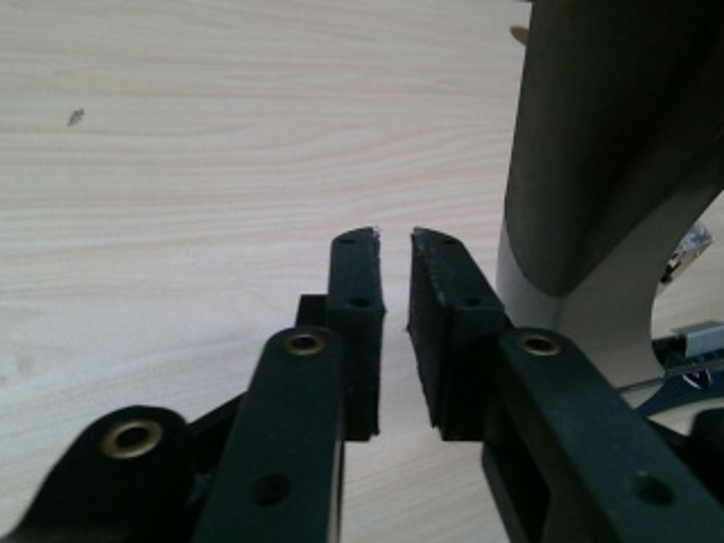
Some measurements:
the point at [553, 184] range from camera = 0.104 m
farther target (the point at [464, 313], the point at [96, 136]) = the point at [96, 136]
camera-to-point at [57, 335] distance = 0.200 m
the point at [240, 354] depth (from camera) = 0.220 m
